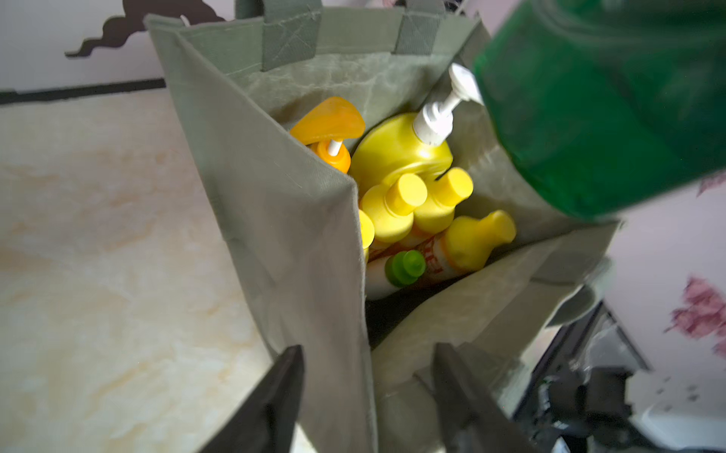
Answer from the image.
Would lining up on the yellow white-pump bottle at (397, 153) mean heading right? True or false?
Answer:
true
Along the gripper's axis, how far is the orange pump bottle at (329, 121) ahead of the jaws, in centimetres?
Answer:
roughly 11.5 centimetres
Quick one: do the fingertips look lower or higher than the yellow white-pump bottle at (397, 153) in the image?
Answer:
lower
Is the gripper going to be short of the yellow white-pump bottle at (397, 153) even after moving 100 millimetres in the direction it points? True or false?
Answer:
true
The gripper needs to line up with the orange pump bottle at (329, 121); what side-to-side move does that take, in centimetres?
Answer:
2.4 centimetres to the left
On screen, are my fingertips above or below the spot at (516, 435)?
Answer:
above
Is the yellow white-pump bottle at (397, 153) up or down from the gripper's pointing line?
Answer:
up
